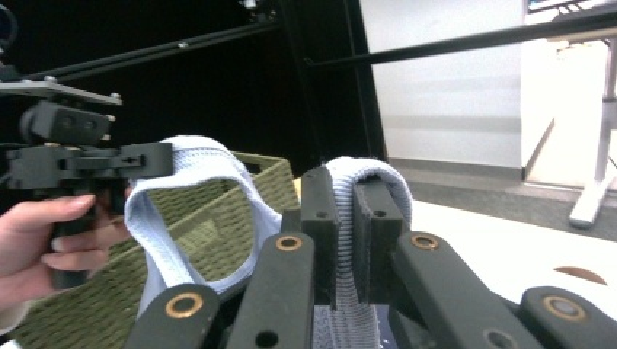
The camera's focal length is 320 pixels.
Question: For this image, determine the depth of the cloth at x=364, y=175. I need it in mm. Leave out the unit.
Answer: 104

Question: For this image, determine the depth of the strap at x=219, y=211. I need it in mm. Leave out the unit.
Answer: 436

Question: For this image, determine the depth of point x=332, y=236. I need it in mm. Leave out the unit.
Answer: 77

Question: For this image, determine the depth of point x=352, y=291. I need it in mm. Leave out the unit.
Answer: 93

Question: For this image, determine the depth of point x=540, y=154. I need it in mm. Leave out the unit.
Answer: 1730

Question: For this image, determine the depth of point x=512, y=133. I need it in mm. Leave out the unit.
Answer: 1494

